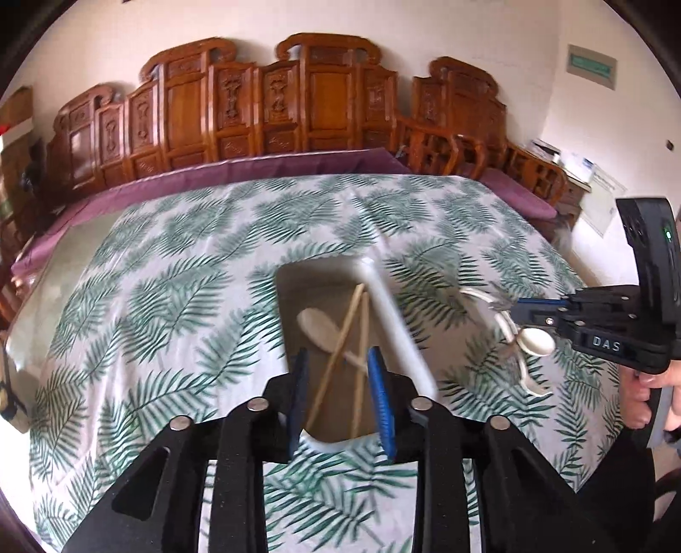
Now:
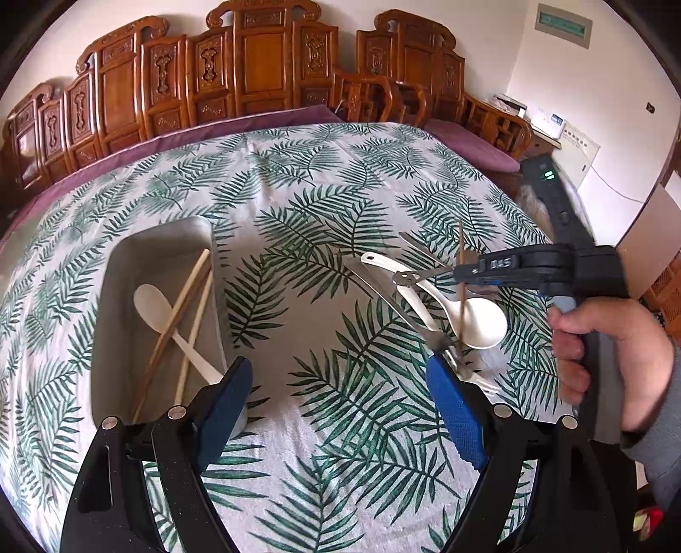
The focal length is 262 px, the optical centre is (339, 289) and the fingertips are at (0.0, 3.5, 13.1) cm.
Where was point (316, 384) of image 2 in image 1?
[457, 388]
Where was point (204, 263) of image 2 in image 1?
[360, 296]
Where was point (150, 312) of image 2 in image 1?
[316, 334]
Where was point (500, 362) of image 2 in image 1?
[559, 375]
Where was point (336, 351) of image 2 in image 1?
[466, 366]
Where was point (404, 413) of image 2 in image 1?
[510, 406]
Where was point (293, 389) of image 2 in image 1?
[444, 392]
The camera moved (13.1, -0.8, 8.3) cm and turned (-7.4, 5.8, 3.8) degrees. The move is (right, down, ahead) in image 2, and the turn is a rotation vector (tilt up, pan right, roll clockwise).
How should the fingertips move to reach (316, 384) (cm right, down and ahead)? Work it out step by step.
Same point in image 1: (457, 388)
Lens distortion: too large to triangulate
Depth by eye ~ 20.2 cm
Right of the camera ~ -1.9 cm
Down from the camera ~ 7.6 cm
Offset = (right, down, depth) - fingertips = (-1.9, 7.6, 20.2) - (0.0, 3.5, 13.1) = (-1.9, 4.1, 7.1) cm
Between the fingers? no
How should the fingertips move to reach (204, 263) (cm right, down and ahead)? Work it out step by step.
Same point in image 1: (360, 296)
Lens distortion: too large to triangulate
Depth by eye ~ 24.3 cm
Right of the camera ~ -13.9 cm
Down from the camera ~ -2.6 cm
Offset = (right, down, depth) - fingertips = (-13.9, -2.6, 24.3) - (0.0, 3.5, 13.1) = (-13.9, -6.1, 11.2) cm
Between the fingers? no
